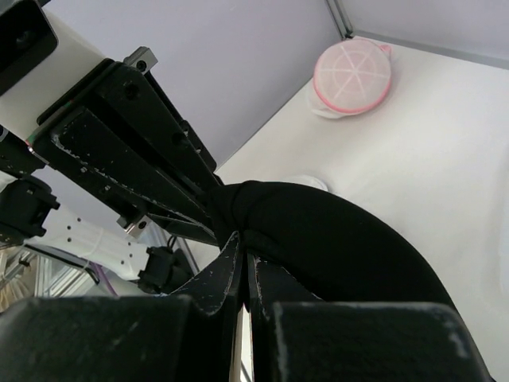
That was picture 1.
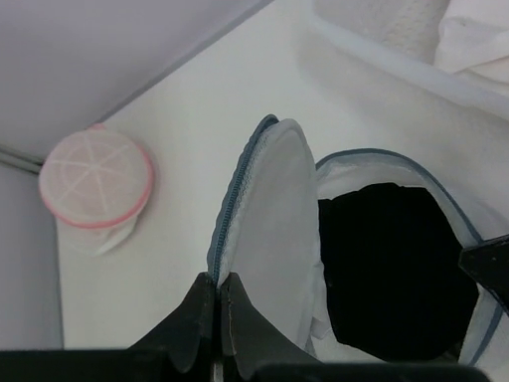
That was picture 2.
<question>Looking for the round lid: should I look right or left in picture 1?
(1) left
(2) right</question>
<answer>2</answer>
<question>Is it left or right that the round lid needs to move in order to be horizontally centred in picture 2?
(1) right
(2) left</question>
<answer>1</answer>
